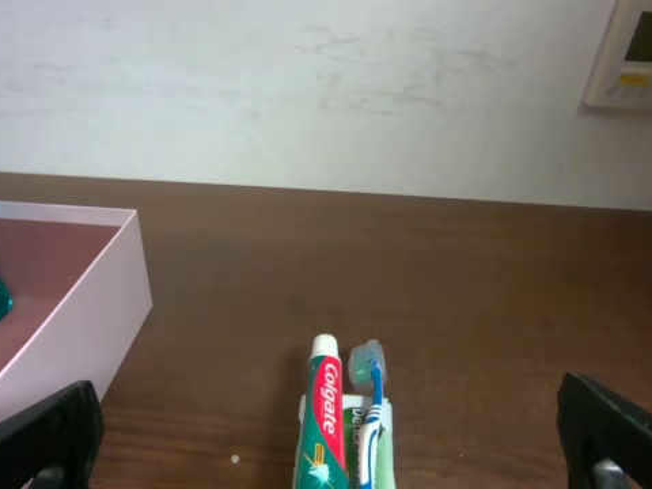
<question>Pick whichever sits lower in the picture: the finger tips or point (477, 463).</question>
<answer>point (477, 463)</answer>
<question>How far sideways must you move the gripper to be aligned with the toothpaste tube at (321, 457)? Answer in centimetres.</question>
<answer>right: 0.4 cm</answer>
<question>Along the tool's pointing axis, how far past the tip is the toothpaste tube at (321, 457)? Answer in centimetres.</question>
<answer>8.2 cm</answer>
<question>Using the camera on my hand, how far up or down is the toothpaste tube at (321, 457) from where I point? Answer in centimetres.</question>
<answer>down: 11.5 cm</answer>
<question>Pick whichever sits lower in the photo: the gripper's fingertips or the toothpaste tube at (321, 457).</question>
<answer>the toothpaste tube at (321, 457)</answer>
